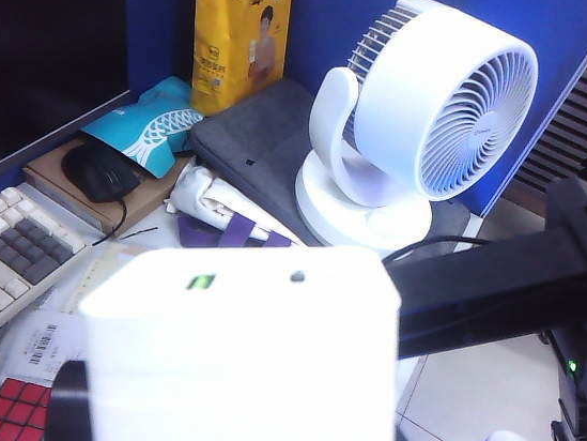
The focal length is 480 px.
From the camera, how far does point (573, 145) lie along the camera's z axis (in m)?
2.116

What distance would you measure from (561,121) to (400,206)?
5.824 ft

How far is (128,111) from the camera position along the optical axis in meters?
0.768

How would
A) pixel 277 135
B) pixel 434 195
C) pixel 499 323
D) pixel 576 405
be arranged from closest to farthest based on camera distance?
pixel 499 323 < pixel 576 405 < pixel 434 195 < pixel 277 135

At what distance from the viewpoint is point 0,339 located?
548mm

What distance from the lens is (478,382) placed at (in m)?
1.560

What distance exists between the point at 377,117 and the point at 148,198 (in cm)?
36.5

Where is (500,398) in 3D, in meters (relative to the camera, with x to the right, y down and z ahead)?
(0.662, 0.568, 1.536)

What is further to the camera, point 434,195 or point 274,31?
point 274,31

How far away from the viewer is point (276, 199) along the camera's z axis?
68.1 centimetres

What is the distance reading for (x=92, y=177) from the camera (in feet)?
2.220

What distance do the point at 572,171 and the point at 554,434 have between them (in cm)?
208.3

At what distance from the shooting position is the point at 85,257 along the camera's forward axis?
62.6 centimetres

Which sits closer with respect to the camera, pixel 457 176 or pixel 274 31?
pixel 457 176

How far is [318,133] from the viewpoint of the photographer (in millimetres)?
591

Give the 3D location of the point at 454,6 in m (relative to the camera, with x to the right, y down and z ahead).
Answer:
(0.236, -0.312, 0.706)

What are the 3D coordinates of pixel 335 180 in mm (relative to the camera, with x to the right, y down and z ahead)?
(54, -51, 619)

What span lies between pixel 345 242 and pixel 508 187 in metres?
1.952

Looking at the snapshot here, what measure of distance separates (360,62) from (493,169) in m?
0.387

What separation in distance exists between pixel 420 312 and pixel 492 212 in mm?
2102

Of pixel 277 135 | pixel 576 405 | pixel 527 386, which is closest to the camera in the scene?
pixel 576 405

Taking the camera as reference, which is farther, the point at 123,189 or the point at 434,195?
the point at 123,189

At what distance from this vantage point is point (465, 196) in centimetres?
86.2
